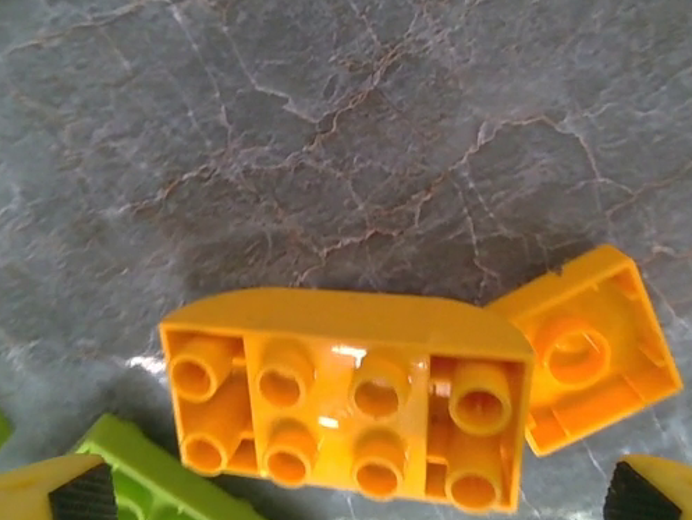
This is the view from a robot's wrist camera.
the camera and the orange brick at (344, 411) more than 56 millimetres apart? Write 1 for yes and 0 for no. 1
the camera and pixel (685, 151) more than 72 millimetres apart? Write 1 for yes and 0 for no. 1
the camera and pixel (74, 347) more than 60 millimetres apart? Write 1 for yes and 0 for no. 1
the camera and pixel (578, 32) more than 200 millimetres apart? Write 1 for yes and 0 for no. 0
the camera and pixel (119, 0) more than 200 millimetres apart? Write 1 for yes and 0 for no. 0
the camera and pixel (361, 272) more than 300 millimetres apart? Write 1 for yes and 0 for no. 0
